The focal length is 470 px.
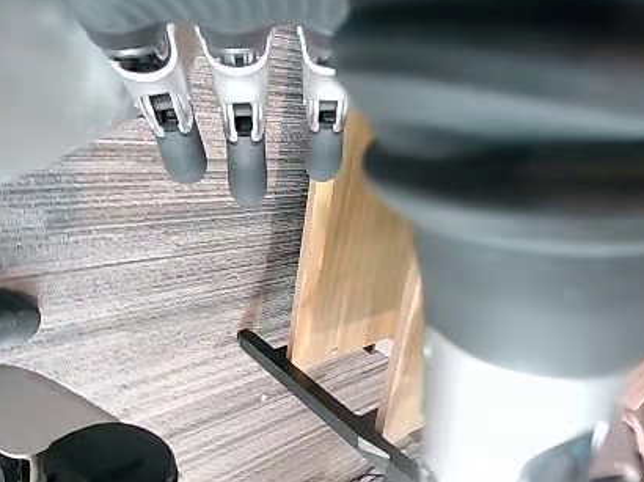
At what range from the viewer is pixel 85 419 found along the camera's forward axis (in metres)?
0.289

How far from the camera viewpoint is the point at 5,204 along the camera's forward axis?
1.443 ft

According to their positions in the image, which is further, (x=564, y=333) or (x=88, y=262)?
(x=88, y=262)

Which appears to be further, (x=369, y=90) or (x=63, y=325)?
(x=63, y=325)

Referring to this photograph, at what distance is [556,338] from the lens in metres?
0.065

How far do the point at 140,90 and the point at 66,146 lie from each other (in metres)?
0.046

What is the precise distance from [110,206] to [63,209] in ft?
0.162

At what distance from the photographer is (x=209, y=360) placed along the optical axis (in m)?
0.682

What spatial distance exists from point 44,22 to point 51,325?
1.586ft

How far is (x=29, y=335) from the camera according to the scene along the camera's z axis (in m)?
0.479

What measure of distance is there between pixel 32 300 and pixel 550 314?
1.788ft

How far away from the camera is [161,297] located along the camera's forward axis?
1.943 ft

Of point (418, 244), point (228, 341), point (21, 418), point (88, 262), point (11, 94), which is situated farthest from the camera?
point (228, 341)

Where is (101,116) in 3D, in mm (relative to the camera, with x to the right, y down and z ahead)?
(-69, -39, 145)

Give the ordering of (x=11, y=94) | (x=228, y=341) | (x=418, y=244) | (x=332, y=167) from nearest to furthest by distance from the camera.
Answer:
(x=418, y=244), (x=11, y=94), (x=332, y=167), (x=228, y=341)

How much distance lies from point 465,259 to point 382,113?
23mm

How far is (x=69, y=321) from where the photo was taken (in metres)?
0.519

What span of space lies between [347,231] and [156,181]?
0.250m

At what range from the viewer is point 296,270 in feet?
2.427

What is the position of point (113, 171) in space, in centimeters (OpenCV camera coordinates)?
(-22.6, -7.5, 50.0)

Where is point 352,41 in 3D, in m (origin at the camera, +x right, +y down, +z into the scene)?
(0.004, -0.025, 0.062)

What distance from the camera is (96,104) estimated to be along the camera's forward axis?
13.8 centimetres
